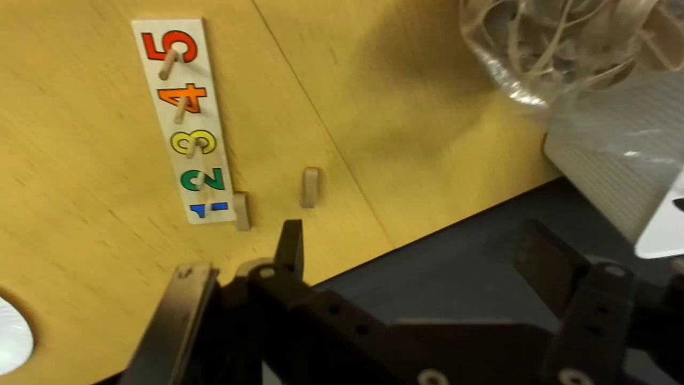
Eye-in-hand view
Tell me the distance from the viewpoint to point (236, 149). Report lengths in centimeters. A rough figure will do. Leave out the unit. 40
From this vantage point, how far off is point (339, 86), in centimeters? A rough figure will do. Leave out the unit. 37
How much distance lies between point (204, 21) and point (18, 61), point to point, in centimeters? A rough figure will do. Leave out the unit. 15
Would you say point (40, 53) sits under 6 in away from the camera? Nope
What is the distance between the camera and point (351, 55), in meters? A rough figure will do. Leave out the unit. 0.36
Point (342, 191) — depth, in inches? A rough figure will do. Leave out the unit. 18
